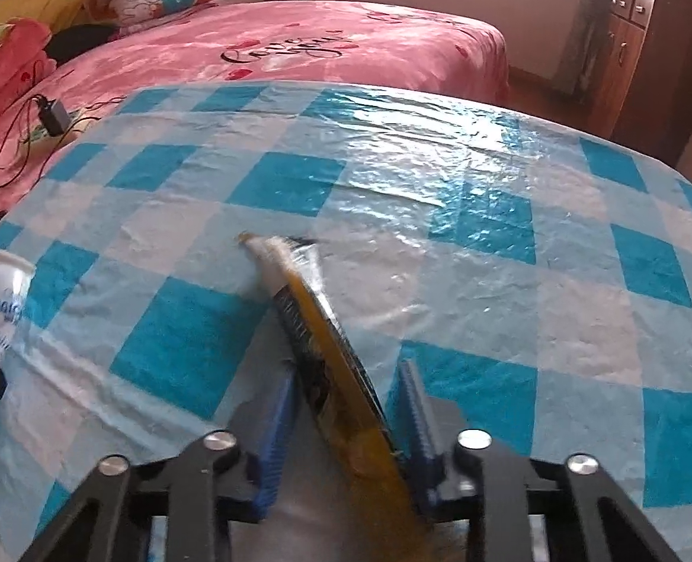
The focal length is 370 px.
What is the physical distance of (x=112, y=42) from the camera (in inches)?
46.29

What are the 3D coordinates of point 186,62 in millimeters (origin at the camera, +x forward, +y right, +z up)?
(683, -375, 510)

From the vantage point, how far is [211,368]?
0.13m

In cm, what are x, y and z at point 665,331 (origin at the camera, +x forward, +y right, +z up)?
(13.2, 16.3, -2.6)

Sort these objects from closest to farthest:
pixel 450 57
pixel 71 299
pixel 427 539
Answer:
pixel 427 539
pixel 71 299
pixel 450 57

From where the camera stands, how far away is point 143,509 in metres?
0.06

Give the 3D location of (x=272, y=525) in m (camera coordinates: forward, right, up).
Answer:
(0.096, -0.024, -0.078)

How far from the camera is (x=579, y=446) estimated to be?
0.10 m

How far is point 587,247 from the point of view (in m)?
0.17

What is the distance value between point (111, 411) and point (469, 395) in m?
0.14

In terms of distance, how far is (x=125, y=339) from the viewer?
13.9 cm

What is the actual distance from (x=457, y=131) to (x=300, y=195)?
131 millimetres

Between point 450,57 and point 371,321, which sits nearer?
point 371,321

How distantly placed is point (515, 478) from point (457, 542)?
51mm

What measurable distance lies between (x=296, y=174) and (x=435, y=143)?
3.86 inches

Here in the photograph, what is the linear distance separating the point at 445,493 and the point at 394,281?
10.3cm

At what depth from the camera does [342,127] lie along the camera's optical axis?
0.804 ft

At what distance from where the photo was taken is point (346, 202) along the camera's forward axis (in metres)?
0.19

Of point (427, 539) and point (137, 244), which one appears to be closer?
point (427, 539)

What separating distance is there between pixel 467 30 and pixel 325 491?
4.003ft

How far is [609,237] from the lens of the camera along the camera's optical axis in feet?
0.57

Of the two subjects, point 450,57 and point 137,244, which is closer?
point 137,244

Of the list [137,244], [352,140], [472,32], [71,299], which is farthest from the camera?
[472,32]
